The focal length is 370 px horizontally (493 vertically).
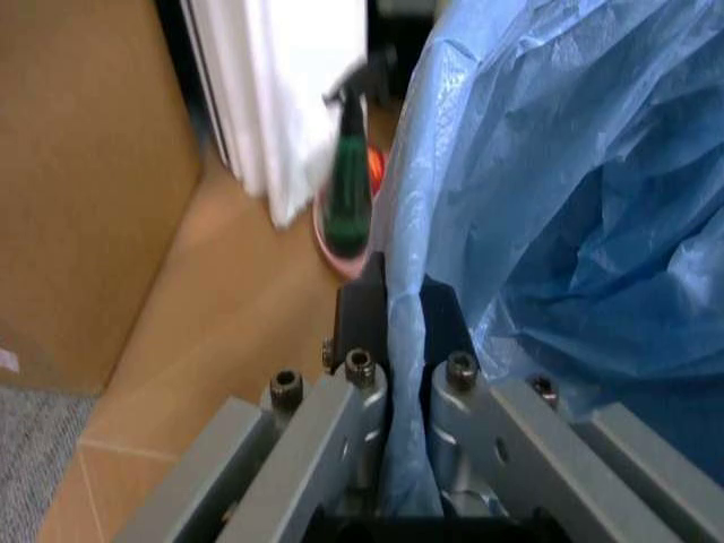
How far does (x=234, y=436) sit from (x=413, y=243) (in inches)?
2.32

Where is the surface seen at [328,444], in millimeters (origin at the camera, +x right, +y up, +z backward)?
(-6, -26, -73)

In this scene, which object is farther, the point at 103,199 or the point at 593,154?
the point at 103,199

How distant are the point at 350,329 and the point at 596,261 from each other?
0.606 ft

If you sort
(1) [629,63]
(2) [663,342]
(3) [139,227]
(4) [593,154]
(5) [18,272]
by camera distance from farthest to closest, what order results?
(3) [139,227], (5) [18,272], (2) [663,342], (4) [593,154], (1) [629,63]

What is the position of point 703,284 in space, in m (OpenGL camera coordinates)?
(0.179, -0.005, -0.191)

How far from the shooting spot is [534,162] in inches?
7.44

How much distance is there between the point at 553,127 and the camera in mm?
178

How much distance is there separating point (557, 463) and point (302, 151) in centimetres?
54.5

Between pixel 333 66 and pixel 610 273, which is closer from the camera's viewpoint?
pixel 610 273

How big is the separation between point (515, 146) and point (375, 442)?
0.140 meters

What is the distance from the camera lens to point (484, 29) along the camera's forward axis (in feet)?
0.392

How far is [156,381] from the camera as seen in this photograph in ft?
1.650

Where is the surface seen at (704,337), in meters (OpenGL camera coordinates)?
(0.187, -0.026, -0.198)

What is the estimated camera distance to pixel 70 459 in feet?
1.505

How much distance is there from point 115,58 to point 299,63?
0.725 ft

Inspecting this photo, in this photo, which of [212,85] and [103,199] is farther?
[212,85]

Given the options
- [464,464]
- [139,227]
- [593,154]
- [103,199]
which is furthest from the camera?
[139,227]

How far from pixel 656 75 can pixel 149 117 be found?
56.3cm

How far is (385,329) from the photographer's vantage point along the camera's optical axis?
107mm

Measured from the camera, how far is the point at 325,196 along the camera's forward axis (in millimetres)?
554

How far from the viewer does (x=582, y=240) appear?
0.729 feet

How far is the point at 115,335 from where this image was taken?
48.8cm
